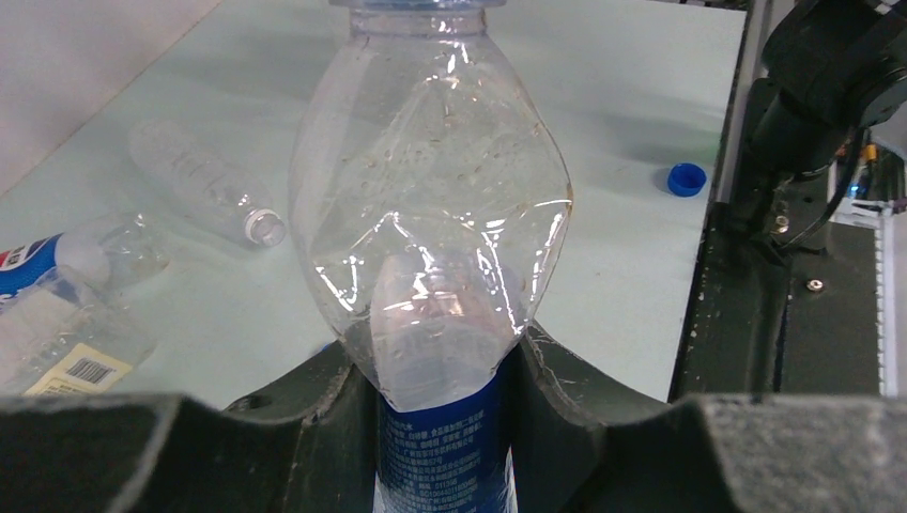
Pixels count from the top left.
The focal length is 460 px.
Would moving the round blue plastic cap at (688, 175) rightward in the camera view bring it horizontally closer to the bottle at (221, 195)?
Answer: no
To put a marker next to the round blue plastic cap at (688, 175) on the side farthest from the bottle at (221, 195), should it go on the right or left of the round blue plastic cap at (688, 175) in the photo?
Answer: right
